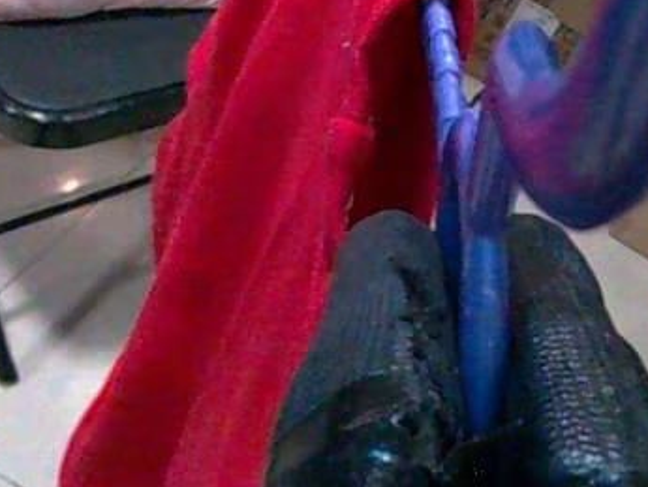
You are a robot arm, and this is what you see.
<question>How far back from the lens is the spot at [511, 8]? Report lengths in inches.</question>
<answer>Approximately 58.3 in</answer>
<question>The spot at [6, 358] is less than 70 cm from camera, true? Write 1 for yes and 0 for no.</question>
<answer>0</answer>
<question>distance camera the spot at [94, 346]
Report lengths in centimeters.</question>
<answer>Approximately 101.0 cm</answer>
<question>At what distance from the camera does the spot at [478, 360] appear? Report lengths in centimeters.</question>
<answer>Approximately 6.7 cm</answer>
